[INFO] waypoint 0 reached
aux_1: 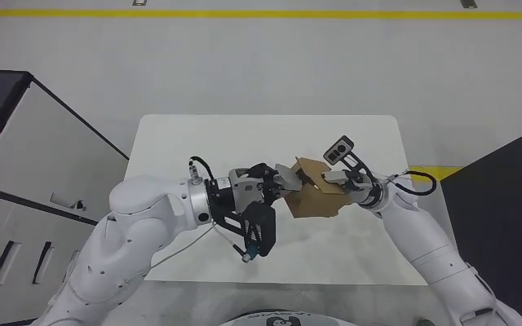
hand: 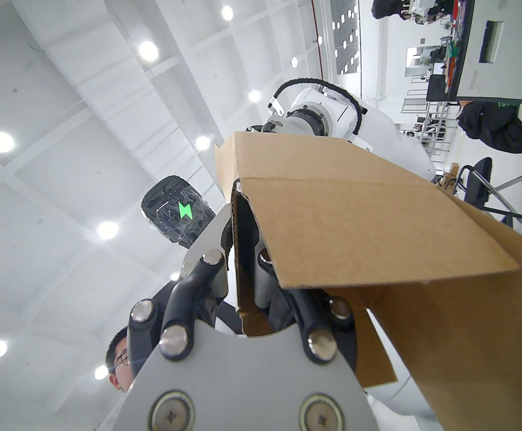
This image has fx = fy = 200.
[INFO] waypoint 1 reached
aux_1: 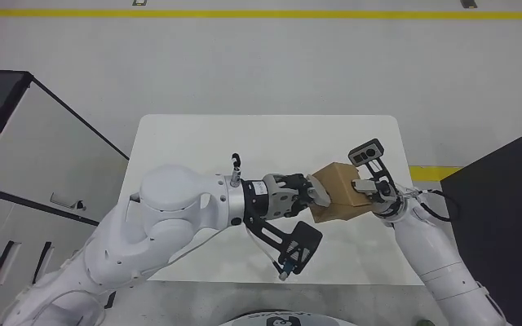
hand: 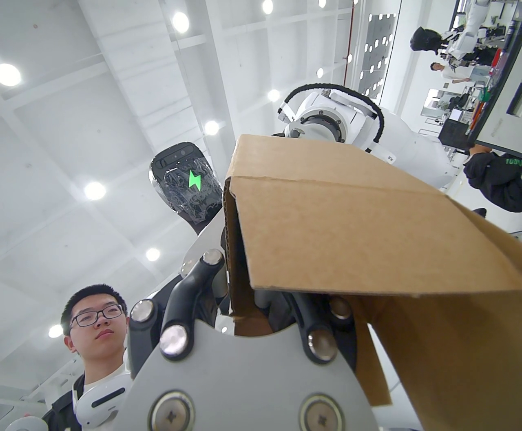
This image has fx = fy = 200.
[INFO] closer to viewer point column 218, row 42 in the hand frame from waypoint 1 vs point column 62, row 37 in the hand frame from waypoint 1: point column 62, row 37 in the hand frame from waypoint 1
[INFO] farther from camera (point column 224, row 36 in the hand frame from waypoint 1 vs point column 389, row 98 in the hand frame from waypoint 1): point column 389, row 98 in the hand frame from waypoint 1
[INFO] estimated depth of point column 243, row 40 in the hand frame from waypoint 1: 3.67 meters
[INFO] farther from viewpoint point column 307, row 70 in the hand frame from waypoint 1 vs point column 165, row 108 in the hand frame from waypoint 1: point column 307, row 70 in the hand frame from waypoint 1
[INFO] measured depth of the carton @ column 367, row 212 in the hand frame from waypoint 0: 0.09 meters
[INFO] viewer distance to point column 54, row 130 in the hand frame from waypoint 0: 3.21 meters
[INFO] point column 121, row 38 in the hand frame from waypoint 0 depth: 3.27 meters
